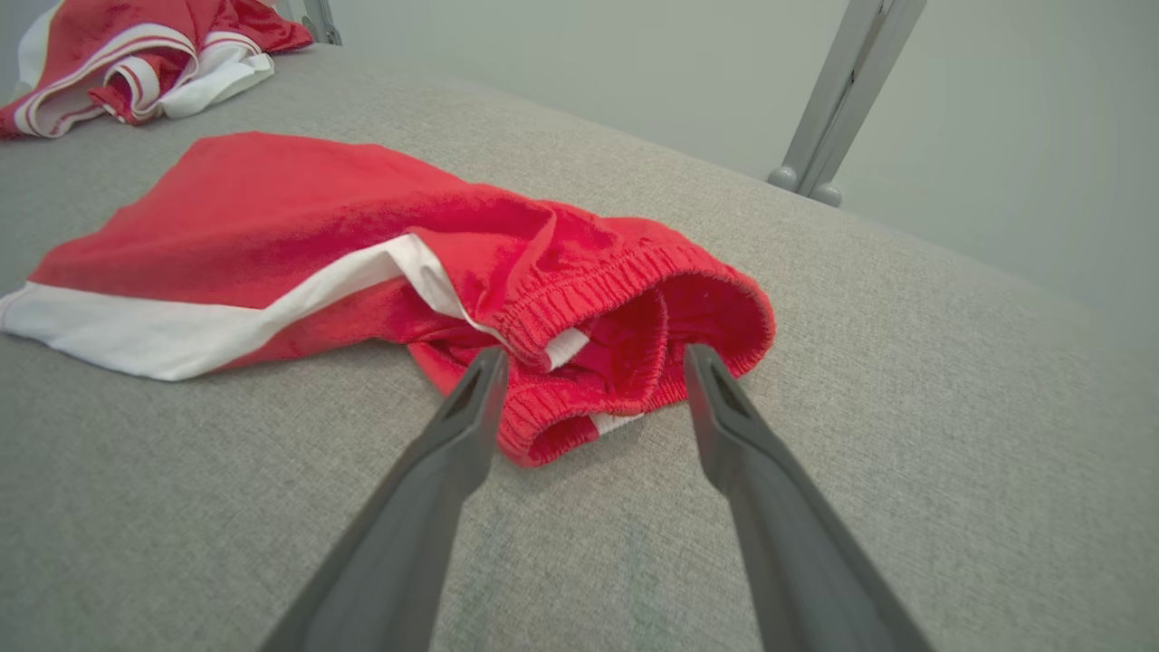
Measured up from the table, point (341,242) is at 4.4cm.
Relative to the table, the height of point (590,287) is 6.4cm.
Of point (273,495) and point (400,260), point (273,495) is lower.
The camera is 16.3cm above the table.
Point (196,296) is 2.0cm above the table.
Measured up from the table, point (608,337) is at 3.5cm.
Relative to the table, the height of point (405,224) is 5.0cm.
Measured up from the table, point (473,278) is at 5.3cm.
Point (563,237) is 6.1cm above the table.
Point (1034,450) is 0.0cm above the table.
